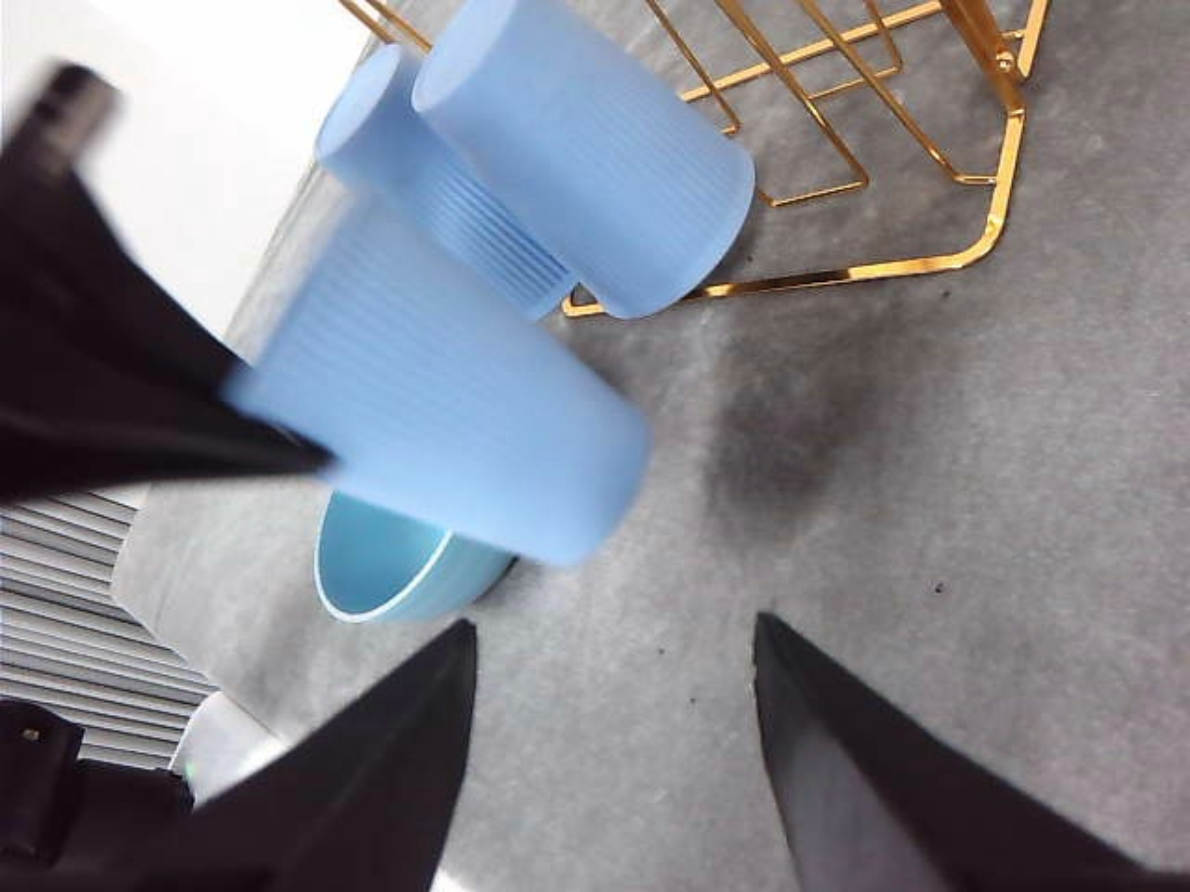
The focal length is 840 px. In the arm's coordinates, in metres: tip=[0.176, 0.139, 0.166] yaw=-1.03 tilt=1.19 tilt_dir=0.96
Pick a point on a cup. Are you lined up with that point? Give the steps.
Cup: pixel (437, 400)
Spot straight below the gripper: (1035, 820)
Gap right in the picture ~ -0.057 m
Gap up in the picture ~ 0.078 m
Picture right, in the arm's axes = (cos(yaw), sin(yaw)) = (cos(-1.03), sin(-1.03)) = (0.515, -0.857)
Picture up, in the arm's axes = (-sin(yaw), cos(yaw)) = (0.857, 0.515)
Move = gap right * picture right + gap up * picture up = -0.057 * (0.515, -0.857) + 0.078 * (0.857, 0.515) = (0.037, 0.089) m
New position = tip + move = (0.176, 0.139) + (0.037, 0.089) = (0.213, 0.228) m
Distance to move = sqrt(0.037**2 + 0.089**2) = 0.096 m
Lined up (within 0.02 m)? 0.096 >= 0.02, so no
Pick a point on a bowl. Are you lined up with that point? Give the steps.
Bowl: pixel (380, 567)
Spot straight below the gripper: (1035, 820)
Gap right in the picture ~ -0.259 m
Gap up in the picture ~ 0.147 m
Picture right, in the arm's axes = (cos(yaw), sin(yaw)) = (cos(-1.03), sin(-1.03)) = (0.515, -0.857)
Picture up, in the arm's axes = (-sin(yaw), cos(yaw)) = (0.857, 0.515)
Move = gap right * picture right + gap up * picture up = -0.259 * (0.515, -0.857) + 0.147 * (0.857, 0.515) = (-0.007, 0.298) m
New position = tip + move = (0.176, 0.139) + (-0.007, 0.298) = (0.169, 0.437) m
Distance to move = sqrt((-0.007)**2 + 0.298**2) = 0.298 m
Lined up (within 0.02 m)? 0.298 >= 0.02, so no
